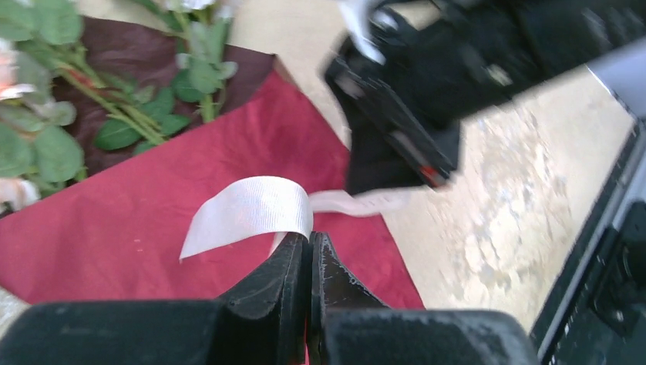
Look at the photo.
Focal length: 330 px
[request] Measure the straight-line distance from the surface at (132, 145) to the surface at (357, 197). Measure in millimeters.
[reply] 211 millimeters.
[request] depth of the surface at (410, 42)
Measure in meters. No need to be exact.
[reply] 0.17 meters.
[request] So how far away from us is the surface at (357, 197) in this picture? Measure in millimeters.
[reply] 269 millimeters.
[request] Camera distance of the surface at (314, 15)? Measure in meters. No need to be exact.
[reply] 0.40 meters.
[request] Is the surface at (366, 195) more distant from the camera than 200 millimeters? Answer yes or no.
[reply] Yes.
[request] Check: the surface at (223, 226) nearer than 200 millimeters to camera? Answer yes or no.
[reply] Yes.
